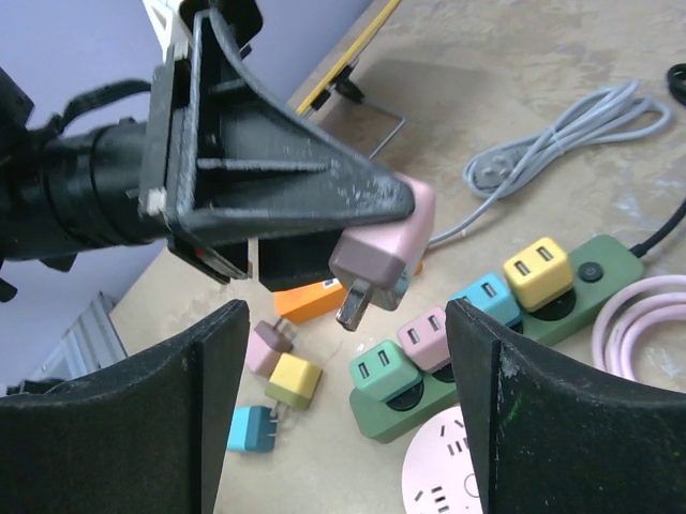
[request] Which way in the image would the strip at (622,257) need to slide to cover the plug at (385,242), left or right?
[reply] left
[request] To reach the strip at (622,257) from the image centre, should the gripper move towards or away from the image's left edge?
[reply] away from
